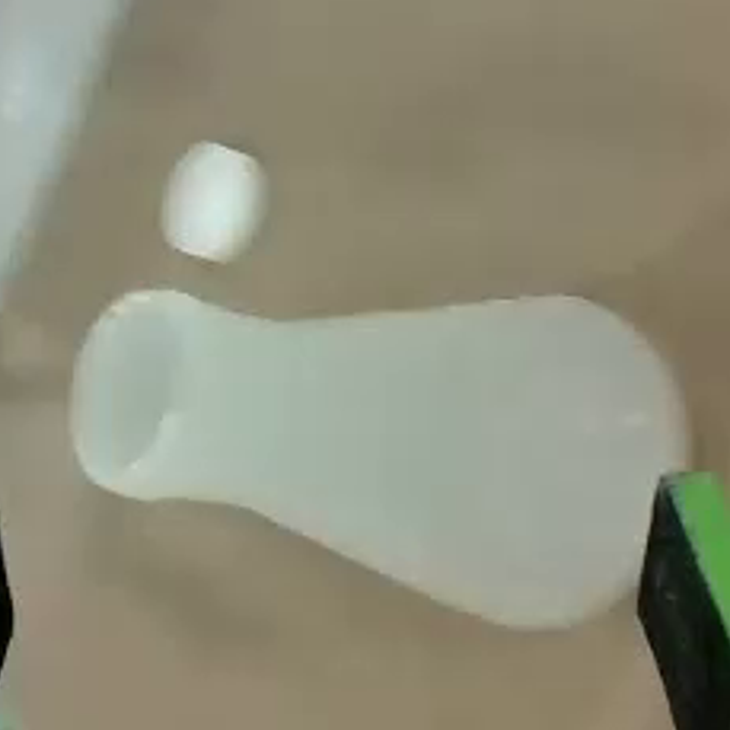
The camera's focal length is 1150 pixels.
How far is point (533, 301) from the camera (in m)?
0.355
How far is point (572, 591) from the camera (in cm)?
30.7
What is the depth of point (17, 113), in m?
0.662
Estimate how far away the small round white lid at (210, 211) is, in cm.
52.4
